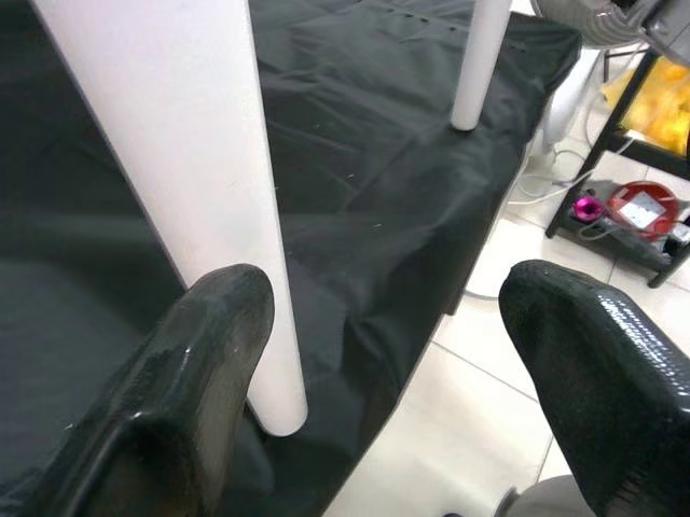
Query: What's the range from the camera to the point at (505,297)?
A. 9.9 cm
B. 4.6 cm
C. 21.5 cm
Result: A
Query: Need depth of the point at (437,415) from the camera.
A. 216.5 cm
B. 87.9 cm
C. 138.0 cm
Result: B
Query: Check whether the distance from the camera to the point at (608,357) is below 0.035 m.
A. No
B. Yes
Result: A
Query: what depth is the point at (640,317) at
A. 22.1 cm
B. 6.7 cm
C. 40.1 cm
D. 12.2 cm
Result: B
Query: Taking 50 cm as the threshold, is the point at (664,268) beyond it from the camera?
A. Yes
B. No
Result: A
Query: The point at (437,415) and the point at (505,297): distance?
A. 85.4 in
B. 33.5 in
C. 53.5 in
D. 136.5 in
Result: B
